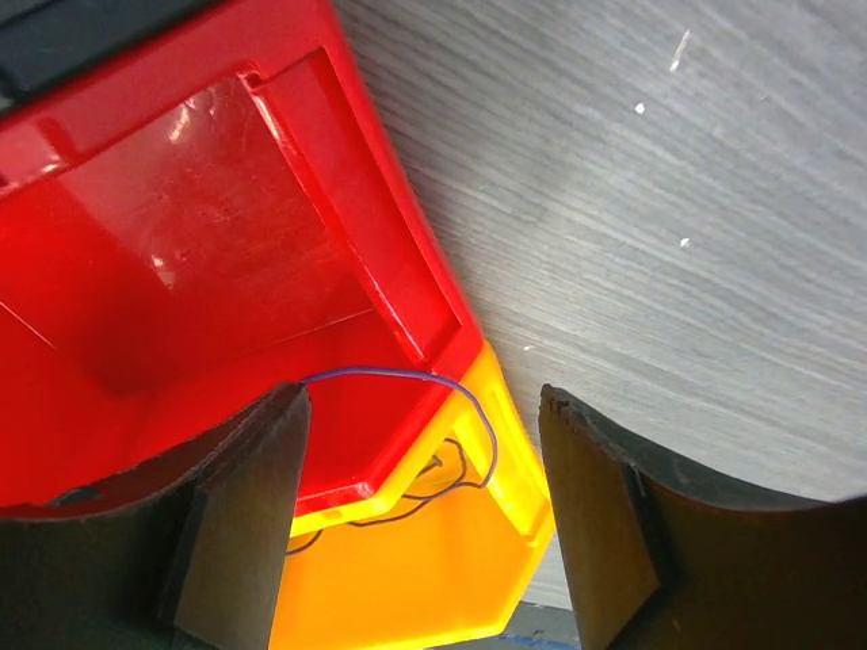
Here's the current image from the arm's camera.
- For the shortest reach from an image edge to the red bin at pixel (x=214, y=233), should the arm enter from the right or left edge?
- left
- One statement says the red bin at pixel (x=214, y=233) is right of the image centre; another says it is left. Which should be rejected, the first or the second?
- the first
